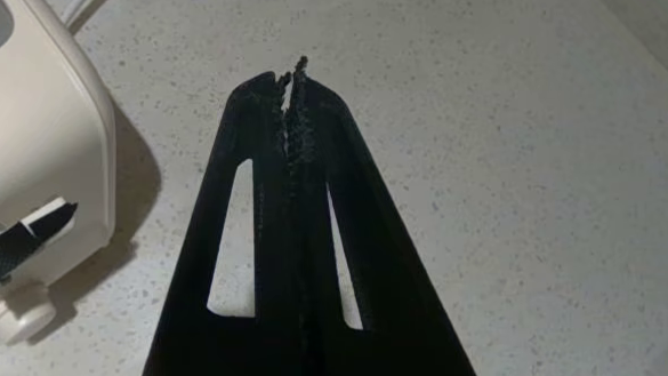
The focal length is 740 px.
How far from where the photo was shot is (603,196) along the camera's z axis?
1.767ft

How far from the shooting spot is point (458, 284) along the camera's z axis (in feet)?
1.54

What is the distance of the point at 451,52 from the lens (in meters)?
0.55

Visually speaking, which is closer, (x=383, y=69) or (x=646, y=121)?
(x=383, y=69)

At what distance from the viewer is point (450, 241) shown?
482 millimetres

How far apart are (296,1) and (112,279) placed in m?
0.24

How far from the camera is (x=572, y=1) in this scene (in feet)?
1.99

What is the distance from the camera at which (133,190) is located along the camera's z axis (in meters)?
0.42

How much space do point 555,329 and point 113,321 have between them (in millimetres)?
267

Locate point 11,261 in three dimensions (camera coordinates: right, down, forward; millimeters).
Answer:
(-116, 27, 254)

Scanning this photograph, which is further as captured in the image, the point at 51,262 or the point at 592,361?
the point at 592,361

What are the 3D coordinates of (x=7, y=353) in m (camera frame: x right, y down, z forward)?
(-0.155, 0.079, 0.336)

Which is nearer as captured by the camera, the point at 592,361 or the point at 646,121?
the point at 592,361

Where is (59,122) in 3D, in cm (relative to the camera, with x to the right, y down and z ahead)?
(-9.8, -2.3, 25.2)

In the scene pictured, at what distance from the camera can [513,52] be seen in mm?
565

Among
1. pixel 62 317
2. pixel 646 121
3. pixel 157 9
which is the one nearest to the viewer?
pixel 62 317

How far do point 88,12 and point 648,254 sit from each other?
40.1 cm

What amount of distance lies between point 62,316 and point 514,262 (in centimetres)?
27.9

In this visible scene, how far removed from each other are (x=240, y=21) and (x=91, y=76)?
0.809 feet

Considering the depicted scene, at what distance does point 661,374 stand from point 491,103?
0.647 ft

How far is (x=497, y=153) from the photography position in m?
0.52

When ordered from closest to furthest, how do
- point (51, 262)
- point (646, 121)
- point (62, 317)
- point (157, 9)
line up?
1. point (51, 262)
2. point (62, 317)
3. point (157, 9)
4. point (646, 121)

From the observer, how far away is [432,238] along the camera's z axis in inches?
18.81
